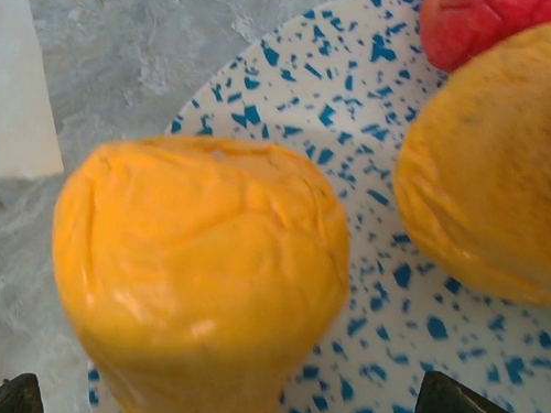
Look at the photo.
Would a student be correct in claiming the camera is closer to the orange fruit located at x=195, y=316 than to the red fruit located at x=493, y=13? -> yes
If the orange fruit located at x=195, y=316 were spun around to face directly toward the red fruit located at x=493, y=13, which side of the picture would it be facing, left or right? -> right
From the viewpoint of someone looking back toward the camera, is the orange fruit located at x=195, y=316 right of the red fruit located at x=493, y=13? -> yes
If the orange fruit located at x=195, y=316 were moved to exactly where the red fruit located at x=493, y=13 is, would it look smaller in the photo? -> yes
